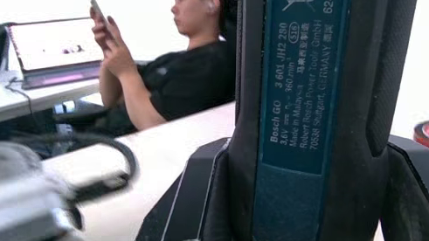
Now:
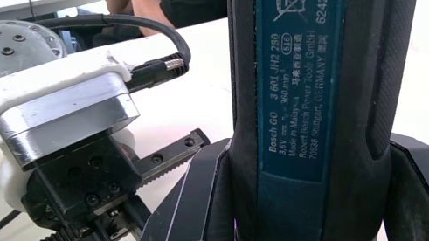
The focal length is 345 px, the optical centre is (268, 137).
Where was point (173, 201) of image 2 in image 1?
on the gripper
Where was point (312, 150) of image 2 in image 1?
moved
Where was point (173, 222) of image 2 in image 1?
on the gripper
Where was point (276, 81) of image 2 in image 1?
moved
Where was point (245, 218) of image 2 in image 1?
on the gripper
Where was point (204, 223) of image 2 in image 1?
on the gripper
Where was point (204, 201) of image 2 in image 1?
on the gripper
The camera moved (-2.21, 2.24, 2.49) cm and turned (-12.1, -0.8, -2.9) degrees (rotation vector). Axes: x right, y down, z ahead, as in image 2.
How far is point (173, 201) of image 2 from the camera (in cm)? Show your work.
In image 1: it moves with the camera, so can't triangulate
Depth ~ 6.6 cm
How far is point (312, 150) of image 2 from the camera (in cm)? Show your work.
In image 1: it moved, so can't triangulate
Depth ~ 6.6 cm
